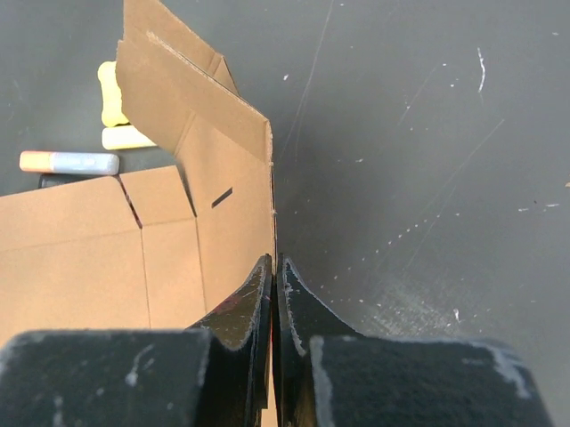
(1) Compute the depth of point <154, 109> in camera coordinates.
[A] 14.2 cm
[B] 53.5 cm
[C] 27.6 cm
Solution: C
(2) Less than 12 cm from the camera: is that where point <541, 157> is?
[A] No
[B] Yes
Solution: A
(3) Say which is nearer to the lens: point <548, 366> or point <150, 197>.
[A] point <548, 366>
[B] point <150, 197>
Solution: A
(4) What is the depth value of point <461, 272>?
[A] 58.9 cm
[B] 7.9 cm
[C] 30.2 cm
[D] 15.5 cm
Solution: C
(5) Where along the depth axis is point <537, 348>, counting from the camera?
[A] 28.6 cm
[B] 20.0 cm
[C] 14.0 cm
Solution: A
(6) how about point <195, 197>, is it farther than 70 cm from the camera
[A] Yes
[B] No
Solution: B
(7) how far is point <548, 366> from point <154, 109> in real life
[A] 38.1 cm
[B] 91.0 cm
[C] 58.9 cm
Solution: A
